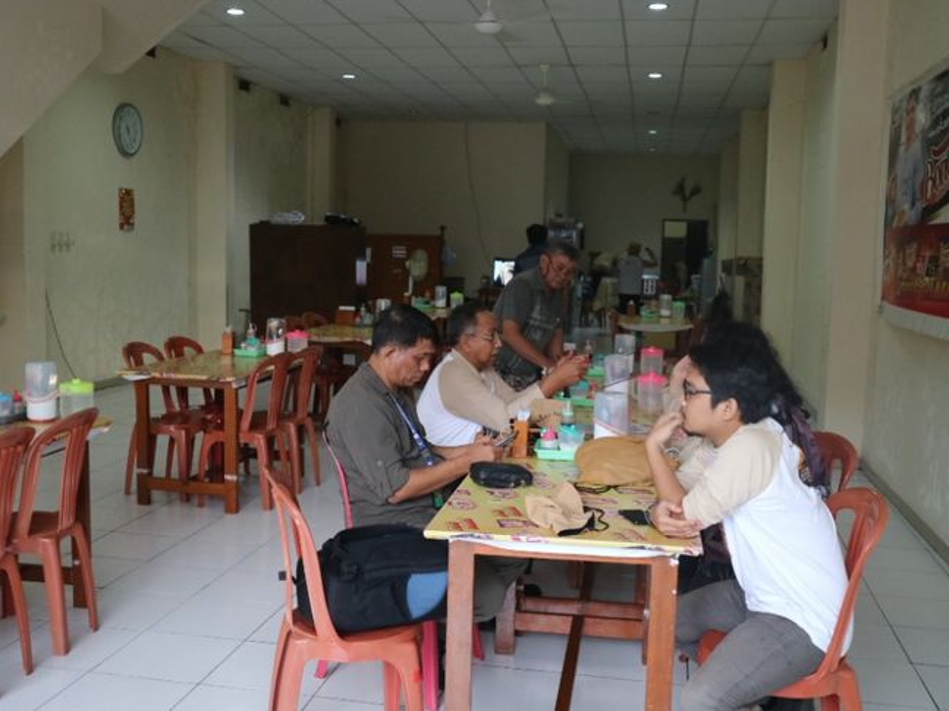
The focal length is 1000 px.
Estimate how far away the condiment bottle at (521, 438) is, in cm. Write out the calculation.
Edge pixels: (520, 411), (519, 459)
Real span: about 15.8 cm
Span in pixels = sqrt((520 - 519)^2 + (459 - 411)^2) = 48 px
Distance from the camera = focal length * real span / span in pixels = 1000 * 15.8 / 48 = 329.2 cm
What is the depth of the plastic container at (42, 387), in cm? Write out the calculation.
Edge pixels: (41, 360), (41, 422)
Real span: about 23.9 cm
Span in pixels = 422 - 360 = 62 px
Distance from the camera = focal length * real span / span in pixels = 1000 * 23.9 / 62 = 385.5 cm
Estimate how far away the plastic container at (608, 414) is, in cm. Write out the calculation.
Edge pixels: (610, 390), (610, 436)
Real span: about 16.6 cm
Span in pixels = 436 - 390 = 46 px
Distance from the camera = focal length * real span / span in pixels = 1000 * 16.6 / 46 = 360.9 cm
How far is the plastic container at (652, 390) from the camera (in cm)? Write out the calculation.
Edge pixels: (652, 372), (652, 413)
Real span: about 17.3 cm
Span in pixels = 413 - 372 = 41 px
Distance from the camera = focal length * real span / span in pixels = 1000 * 17.3 / 41 = 422.0 cm
